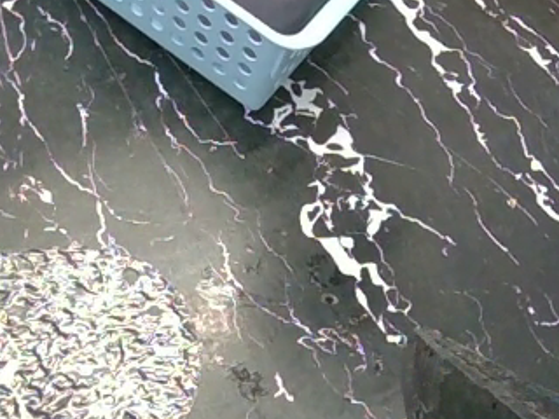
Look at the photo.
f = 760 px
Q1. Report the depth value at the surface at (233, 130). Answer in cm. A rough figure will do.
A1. I'd estimate 45 centimetres.

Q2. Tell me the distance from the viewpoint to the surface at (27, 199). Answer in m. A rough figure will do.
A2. About 0.40 metres.

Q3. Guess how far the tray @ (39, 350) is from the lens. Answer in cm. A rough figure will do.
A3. Close to 37 centimetres.

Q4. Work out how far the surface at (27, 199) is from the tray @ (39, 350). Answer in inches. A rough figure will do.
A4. I'd say 3 inches.

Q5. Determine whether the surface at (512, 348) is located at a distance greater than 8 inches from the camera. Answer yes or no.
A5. Yes

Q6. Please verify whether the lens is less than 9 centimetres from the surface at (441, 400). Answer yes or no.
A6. No

